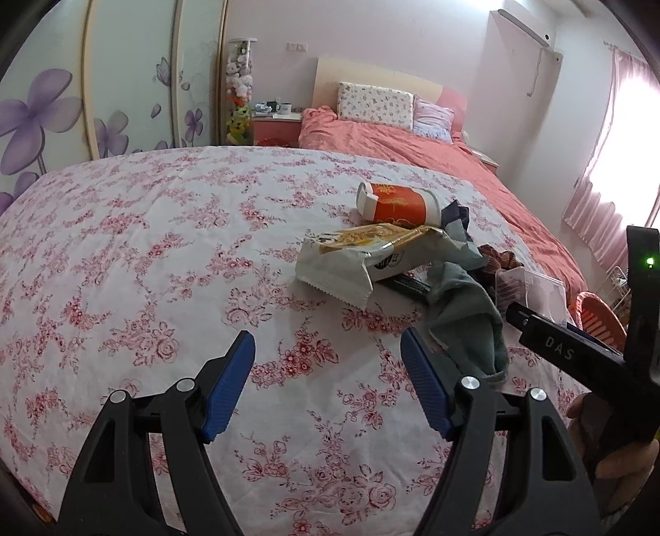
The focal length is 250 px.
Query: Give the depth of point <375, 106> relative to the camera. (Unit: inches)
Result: 70.1 in.
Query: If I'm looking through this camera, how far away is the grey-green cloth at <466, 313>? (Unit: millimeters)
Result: 160 mm.
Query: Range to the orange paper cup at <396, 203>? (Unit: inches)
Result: 9.8 in.
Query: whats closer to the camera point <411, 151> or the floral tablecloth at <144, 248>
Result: The floral tablecloth at <144, 248>.
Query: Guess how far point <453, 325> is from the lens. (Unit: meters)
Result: 0.168 m.
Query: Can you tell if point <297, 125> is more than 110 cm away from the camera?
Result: Yes.
